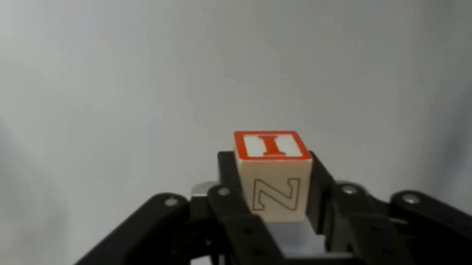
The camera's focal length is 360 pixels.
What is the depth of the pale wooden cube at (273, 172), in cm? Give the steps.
True size ~ 4.1 cm
Endpoints: (273, 131), (273, 222)
Apparent size = 222 - 131 = 91 px
Depth = focal length * true size / apparent size = 360 * 4.1 / 91 = 16.2 cm
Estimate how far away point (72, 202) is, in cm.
23.4
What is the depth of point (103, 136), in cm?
21.0
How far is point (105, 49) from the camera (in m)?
0.187
